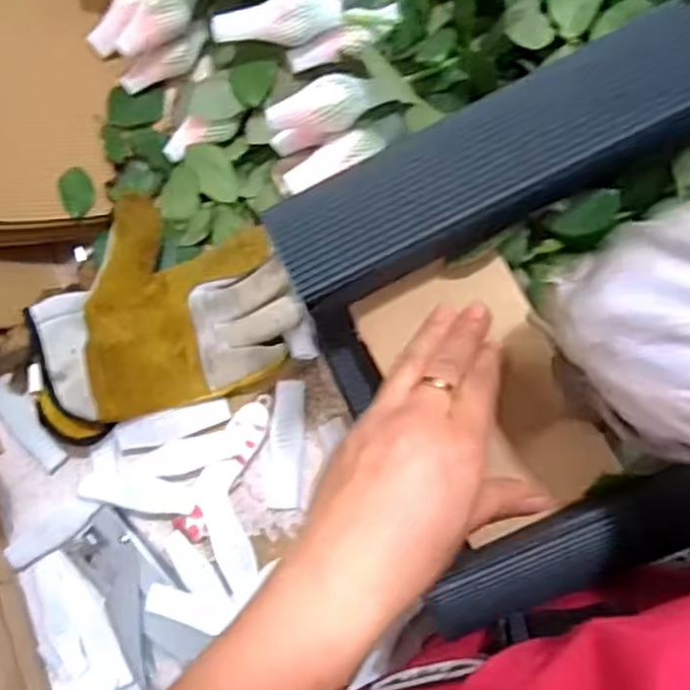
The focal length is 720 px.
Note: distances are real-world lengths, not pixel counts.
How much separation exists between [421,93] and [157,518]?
34.9 centimetres

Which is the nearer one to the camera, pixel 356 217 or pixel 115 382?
pixel 356 217

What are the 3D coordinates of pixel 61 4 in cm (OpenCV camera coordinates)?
(-24.6, -29.0, 62.3)

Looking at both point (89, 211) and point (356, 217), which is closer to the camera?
point (356, 217)

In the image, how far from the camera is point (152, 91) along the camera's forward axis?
22.57 inches

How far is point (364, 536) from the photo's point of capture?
290 mm

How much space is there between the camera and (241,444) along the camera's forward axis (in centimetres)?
51.4

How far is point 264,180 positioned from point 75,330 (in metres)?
0.180

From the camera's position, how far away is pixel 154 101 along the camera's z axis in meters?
0.574

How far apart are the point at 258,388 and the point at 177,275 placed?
0.337ft

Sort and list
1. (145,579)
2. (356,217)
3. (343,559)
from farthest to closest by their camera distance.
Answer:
(145,579) → (356,217) → (343,559)

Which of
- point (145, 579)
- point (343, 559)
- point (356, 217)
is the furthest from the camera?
point (145, 579)

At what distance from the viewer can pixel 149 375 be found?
1.666 feet

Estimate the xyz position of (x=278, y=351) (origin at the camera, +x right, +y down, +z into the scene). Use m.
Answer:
(-0.049, 0.006, 0.512)

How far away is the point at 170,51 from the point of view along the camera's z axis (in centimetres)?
56.0

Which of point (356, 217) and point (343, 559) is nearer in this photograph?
point (343, 559)

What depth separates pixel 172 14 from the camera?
20.99 inches

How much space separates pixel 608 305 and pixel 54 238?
0.406 m

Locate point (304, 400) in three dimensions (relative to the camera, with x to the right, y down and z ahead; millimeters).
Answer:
(-32, 43, 529)

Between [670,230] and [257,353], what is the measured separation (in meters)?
0.302

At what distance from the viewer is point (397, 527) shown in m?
0.293

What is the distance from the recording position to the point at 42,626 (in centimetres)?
50.8

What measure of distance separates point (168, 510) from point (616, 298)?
1.192 feet
